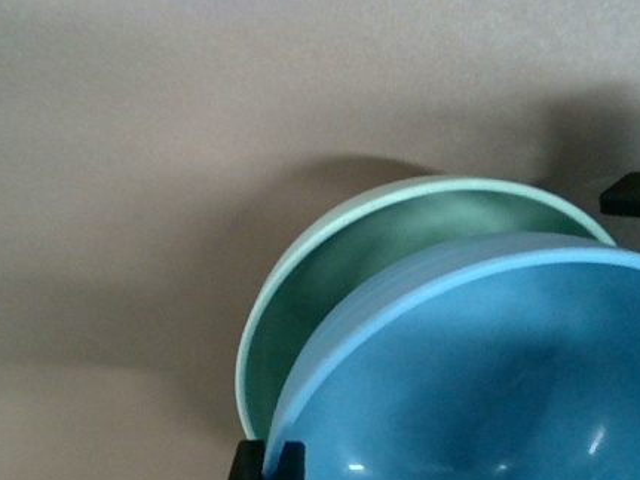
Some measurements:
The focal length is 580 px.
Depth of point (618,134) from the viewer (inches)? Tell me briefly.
Point (618,134) is at a depth of 8.7 inches.
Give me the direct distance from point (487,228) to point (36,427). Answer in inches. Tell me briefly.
The distance from point (487,228) to point (36,427) is 8.0 inches.
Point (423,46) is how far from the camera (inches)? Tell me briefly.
The distance from the camera to point (423,46) is 7.9 inches.
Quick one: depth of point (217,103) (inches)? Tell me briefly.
Point (217,103) is at a depth of 7.9 inches.
